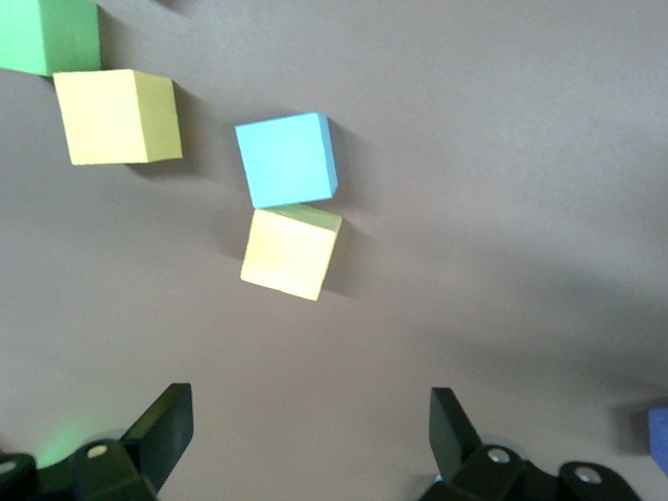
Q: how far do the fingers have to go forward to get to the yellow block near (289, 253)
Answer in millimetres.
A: approximately 150 millimetres
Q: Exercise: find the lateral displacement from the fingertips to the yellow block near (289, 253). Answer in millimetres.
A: left: 26 millimetres
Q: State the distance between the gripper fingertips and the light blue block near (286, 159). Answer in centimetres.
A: approximately 17.9 centimetres
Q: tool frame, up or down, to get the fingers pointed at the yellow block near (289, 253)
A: up
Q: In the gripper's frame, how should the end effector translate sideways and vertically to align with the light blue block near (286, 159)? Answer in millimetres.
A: left: 26 millimetres, up: 119 millimetres
